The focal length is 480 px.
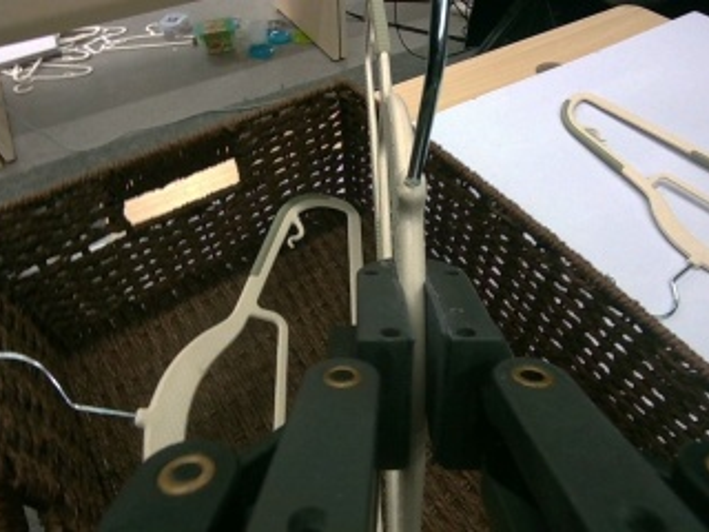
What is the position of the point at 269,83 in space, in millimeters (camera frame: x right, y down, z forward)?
(-303, -651, 1718)

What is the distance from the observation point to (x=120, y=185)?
0.29m

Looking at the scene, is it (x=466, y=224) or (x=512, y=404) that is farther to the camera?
(x=466, y=224)

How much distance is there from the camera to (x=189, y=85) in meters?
1.73

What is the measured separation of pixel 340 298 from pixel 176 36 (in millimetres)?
1962

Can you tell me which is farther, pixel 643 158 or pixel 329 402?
pixel 643 158

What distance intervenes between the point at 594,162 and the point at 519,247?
0.26m

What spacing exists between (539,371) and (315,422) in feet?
0.11

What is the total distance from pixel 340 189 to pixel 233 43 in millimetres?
1693

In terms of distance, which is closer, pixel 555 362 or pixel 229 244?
pixel 555 362

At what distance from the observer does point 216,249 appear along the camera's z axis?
368mm

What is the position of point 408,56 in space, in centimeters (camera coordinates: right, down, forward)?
(20.0, -77.0, 175.9)

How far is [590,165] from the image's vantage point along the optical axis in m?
0.46

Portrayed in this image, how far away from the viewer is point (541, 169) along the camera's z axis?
17.82 inches

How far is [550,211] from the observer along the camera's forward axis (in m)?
0.42

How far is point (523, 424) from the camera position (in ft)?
0.20

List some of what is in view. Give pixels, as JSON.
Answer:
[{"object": "cream hanger", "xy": [408, 222]}]

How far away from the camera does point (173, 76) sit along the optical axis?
5.823 feet
